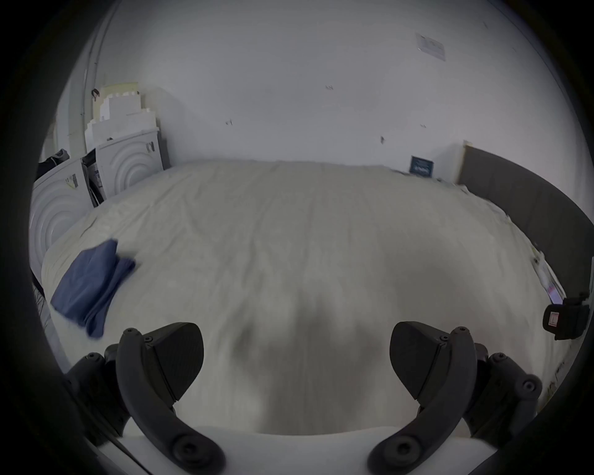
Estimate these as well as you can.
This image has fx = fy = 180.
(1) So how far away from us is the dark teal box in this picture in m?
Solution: Estimated at 0.913m.
